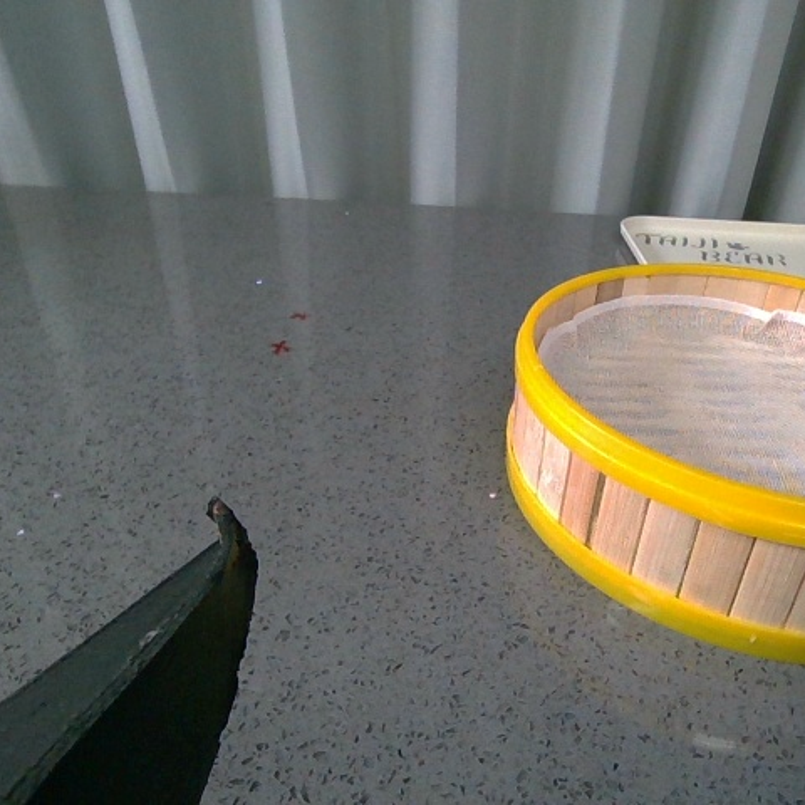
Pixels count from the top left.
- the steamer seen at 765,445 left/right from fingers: right 12 cm
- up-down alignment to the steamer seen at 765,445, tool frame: down 9 cm
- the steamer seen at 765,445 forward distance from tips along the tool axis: 17 cm
